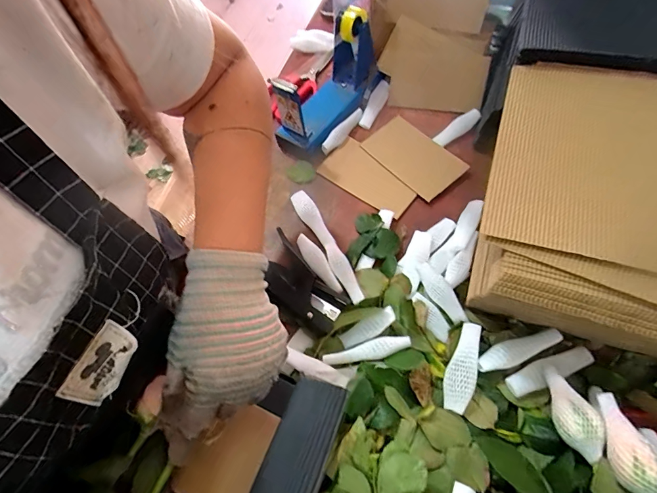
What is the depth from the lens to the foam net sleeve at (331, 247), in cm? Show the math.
Edge pixels: (295, 192), (362, 300)
Real size across the view ≈ 15.7 cm
Size in the image = √((362 − 295)² + (300 − 192)²) = 127 px
Focal length ≈ 370 px
Depth = focal length × real size / size in the image = 370 × 15.7 / 127 = 45.7 cm
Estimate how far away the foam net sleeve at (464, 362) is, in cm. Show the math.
Edge pixels: (471, 322), (453, 412)
Real size across the view ≈ 9.1 cm
Size in the image = √((471 − 453)² + (412 − 322)²) = 92 px
Depth = focal length × real size / size in the image = 370 × 9.1 / 92 = 36.6 cm
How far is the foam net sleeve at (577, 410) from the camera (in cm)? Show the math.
Edge pixels: (547, 367), (591, 465)
Real size across the view ≈ 9.3 cm
Size in the image = √((591 − 547)² + (465 − 367)²) = 107 px
Depth = focal length × real size / size in the image = 370 × 9.3 / 107 = 32.2 cm
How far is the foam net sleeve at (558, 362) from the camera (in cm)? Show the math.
Edge pixels: (509, 390), (588, 350)
Real size across the view ≈ 8.8 cm
Size in the image = √((588 − 509)² + (390 − 350)²) = 89 px
Depth = focal length × real size / size in the image = 370 × 8.8 / 89 = 36.6 cm
